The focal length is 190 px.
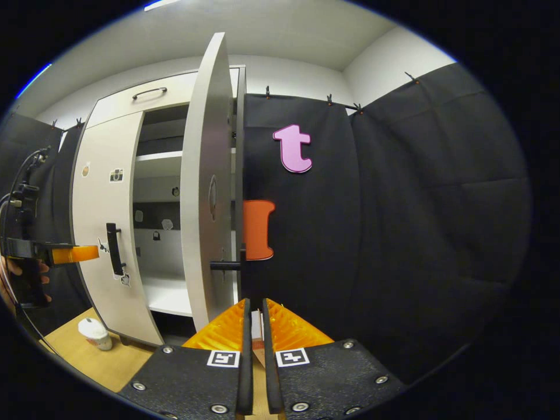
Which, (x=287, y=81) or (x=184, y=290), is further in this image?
(x=287, y=81)

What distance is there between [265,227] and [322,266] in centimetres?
35.5

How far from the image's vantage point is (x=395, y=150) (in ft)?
2.380

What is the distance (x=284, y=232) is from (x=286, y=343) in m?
0.774

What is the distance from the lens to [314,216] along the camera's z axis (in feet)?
2.857

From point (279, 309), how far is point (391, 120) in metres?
1.019

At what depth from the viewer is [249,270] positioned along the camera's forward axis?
0.810 metres

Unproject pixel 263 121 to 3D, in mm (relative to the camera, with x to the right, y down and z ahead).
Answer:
(-67, -523, 872)

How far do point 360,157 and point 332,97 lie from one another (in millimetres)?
561

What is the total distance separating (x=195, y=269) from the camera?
0.413 feet

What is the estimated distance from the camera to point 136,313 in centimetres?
30.7

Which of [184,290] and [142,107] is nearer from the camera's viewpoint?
[142,107]

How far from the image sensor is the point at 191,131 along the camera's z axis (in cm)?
12.8

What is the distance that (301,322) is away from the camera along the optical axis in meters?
0.097

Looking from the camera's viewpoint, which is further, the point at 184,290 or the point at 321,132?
the point at 321,132

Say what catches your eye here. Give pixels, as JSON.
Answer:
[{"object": "paper cup", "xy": [94, 332]}]

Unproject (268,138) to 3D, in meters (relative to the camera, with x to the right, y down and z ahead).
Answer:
(-0.046, -0.403, 0.867)

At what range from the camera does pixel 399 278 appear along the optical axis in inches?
25.47
